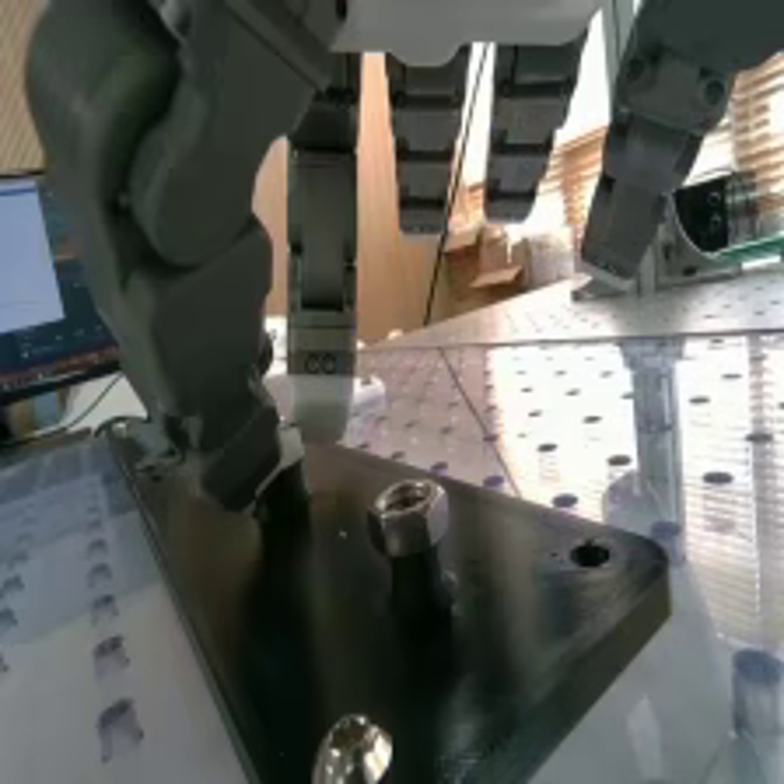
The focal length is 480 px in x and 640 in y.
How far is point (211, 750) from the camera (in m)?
0.074
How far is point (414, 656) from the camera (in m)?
0.072
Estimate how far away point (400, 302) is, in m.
3.256
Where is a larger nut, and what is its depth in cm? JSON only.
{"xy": [411, 519], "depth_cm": 7.7}
